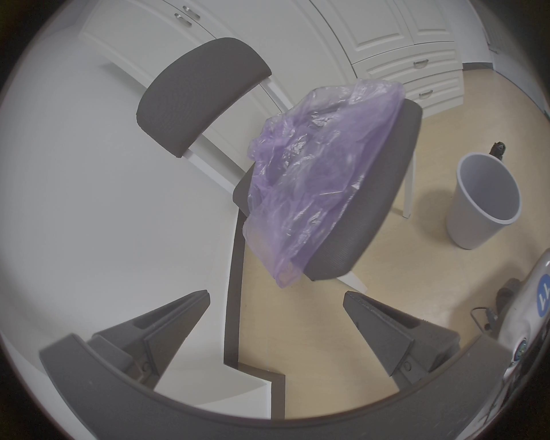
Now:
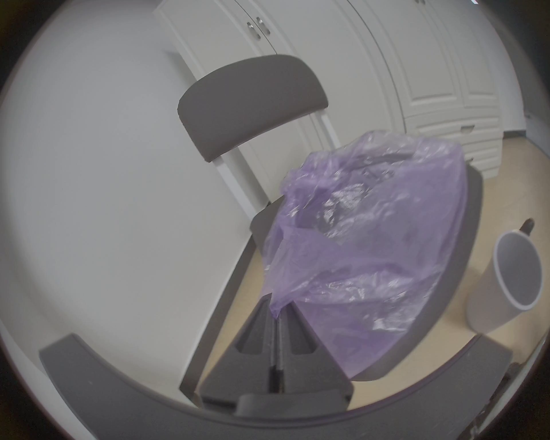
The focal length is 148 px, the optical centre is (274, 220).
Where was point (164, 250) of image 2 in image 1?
[168, 247]
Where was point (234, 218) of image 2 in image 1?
[219, 199]
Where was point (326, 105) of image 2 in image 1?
[269, 74]
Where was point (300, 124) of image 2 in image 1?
[253, 94]
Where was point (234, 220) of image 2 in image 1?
[219, 201]
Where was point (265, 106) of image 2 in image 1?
[214, 93]
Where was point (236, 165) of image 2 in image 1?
[205, 150]
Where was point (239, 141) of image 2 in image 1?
[200, 130]
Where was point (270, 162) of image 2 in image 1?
[235, 137]
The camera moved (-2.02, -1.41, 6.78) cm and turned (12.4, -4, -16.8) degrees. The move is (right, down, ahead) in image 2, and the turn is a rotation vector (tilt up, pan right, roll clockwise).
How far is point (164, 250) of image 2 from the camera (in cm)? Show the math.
Match in image 1: (168, 247)
Lens distortion: too large to triangulate
Depth: about 50.7 cm
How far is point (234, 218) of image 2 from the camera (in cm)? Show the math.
Match in image 1: (219, 199)
Lens distortion: small
Without the rotation = (219, 199) rotated by (-12.4, 4, 16.8) degrees = (235, 218)
Shift in x = 235 - 234 = 1 px, too small to triangulate
Depth: about 91.9 cm
